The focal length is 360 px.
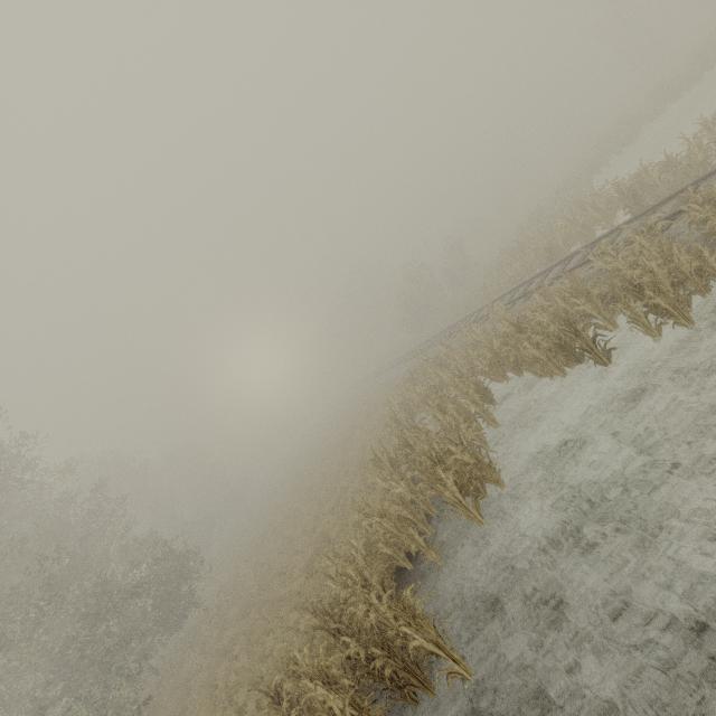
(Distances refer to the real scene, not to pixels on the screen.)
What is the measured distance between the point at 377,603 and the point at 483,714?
2222mm

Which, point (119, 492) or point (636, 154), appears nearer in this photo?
point (636, 154)

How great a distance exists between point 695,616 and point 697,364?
4822 millimetres

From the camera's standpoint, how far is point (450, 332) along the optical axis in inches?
1015

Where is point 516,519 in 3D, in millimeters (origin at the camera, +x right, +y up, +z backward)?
(3372, -3443, -7625)

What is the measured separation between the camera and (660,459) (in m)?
6.04

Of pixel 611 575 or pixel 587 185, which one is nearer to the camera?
pixel 611 575

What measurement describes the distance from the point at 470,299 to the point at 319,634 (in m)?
26.6

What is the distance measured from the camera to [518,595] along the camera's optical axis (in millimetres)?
6211

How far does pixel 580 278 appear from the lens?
11430 mm

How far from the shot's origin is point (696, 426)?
19.6 ft

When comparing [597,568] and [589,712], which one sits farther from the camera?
[597,568]

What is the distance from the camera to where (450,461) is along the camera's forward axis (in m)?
8.63

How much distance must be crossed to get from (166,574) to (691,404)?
78.2 feet

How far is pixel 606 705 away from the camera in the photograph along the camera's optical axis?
4.21 m

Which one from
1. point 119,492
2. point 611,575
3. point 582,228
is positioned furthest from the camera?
point 119,492

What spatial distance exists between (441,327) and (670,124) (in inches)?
801

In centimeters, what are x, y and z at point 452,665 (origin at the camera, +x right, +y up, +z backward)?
(149, -485, -565)

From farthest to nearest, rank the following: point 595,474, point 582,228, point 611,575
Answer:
point 582,228, point 595,474, point 611,575

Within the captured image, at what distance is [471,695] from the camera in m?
5.55
